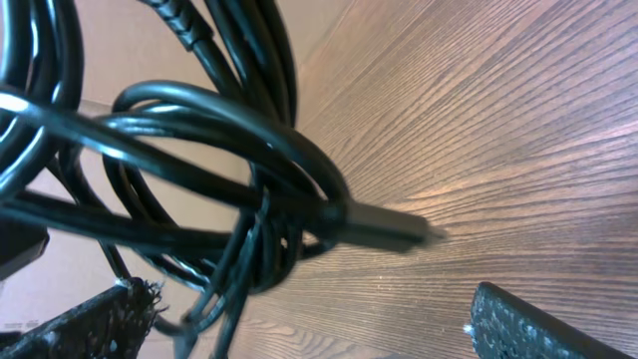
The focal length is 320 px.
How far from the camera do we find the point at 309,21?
0.601 m

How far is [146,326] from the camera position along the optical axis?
93mm

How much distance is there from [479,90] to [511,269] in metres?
0.159

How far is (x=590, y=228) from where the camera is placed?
0.678 feet

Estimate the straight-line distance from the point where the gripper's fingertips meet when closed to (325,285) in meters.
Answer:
0.413

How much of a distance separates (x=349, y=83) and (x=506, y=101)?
0.914ft

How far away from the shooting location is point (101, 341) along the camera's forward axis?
75 mm

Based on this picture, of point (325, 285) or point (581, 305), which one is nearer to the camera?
point (581, 305)

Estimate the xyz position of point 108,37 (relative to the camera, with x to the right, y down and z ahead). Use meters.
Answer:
(-0.423, -0.285, 0.651)

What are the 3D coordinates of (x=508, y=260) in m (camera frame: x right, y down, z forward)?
(0.150, 0.065, 0.250)

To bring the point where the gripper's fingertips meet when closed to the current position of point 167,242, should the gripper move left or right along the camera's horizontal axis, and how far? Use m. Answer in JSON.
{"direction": "left", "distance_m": 0.044}

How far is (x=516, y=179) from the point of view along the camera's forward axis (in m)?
0.254

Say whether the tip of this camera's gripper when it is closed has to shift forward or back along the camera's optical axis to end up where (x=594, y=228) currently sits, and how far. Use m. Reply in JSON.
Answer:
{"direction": "forward", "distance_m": 0.110}

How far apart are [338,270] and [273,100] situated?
1.335ft

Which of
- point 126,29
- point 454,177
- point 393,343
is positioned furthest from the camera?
point 126,29

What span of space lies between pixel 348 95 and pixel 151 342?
802mm

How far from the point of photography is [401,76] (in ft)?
1.315

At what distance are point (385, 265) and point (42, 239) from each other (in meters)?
0.318

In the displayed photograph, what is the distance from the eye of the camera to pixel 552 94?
239 mm

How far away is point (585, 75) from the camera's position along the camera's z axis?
0.730 feet

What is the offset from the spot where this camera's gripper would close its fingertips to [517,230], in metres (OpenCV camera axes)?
(0.155, 0.006, 0.152)

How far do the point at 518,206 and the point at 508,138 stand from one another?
0.057 meters

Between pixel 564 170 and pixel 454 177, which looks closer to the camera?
pixel 564 170

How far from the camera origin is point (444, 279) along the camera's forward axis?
30.1 centimetres

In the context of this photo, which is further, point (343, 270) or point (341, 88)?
point (341, 88)

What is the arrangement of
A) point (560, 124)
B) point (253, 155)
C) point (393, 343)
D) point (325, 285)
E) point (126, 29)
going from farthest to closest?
point (126, 29)
point (325, 285)
point (393, 343)
point (560, 124)
point (253, 155)

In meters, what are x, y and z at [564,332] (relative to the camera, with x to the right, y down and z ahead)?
(0.050, 0.031, 0.064)
